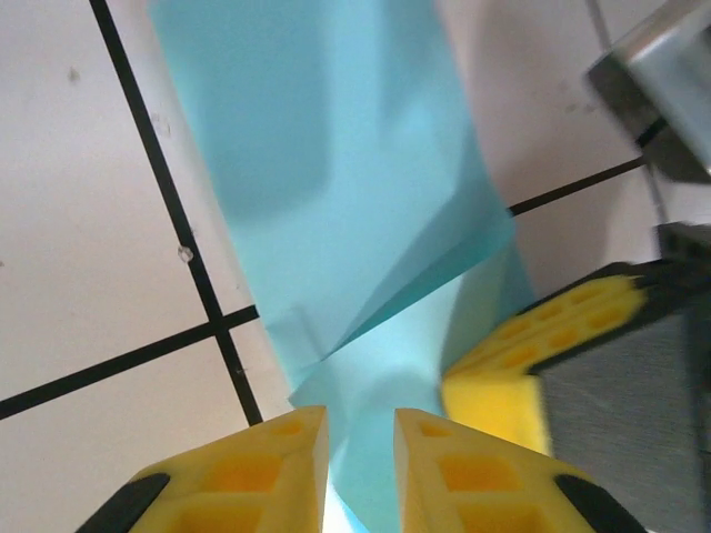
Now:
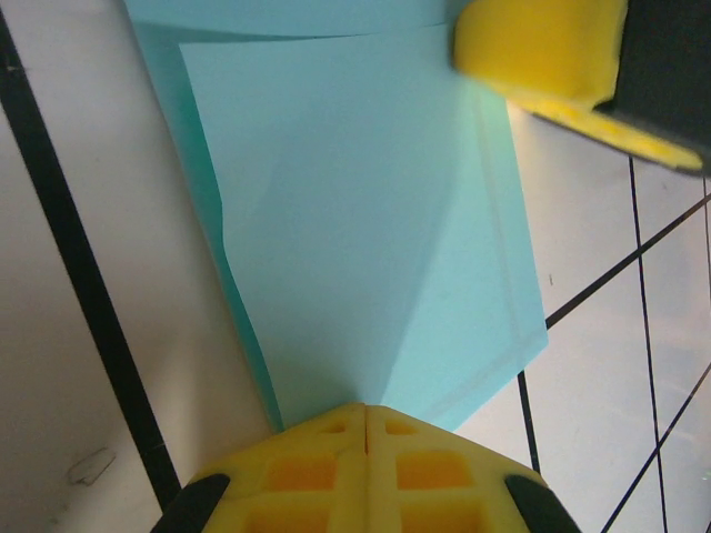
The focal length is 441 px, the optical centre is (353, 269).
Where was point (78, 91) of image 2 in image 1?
[266, 372]
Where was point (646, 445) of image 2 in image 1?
out of view
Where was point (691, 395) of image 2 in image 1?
out of view
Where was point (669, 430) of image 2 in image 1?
out of view
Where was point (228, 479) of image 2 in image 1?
on the gripper
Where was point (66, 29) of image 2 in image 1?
[260, 343]
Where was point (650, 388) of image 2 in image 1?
out of view
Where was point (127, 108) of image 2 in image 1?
[289, 374]
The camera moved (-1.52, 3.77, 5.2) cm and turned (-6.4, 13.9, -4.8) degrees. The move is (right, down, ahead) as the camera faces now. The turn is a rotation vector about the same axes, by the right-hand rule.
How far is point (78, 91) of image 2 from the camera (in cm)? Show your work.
Same point in image 1: (266, 372)
Lens distortion: small
Corrected for the turn = (266, 372) rotated by (6.4, -13.9, 4.8) degrees = (143, 315)
Shift in y = 315 - 91 = 224 px
Pixels from centre = 315 - 269 = 46 px
Depth = (focal length · move down - pixels from centre · move ahead) / shift = (441 · 3.77 - 46 · 5.2) / 224 = (1662.57 - 239.2) / 224 = 1423.37 / 224 = 6.4 cm
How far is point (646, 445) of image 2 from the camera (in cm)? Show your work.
Same point in image 1: out of view, so can't triangulate
Depth by eye ≈ 20.3 cm
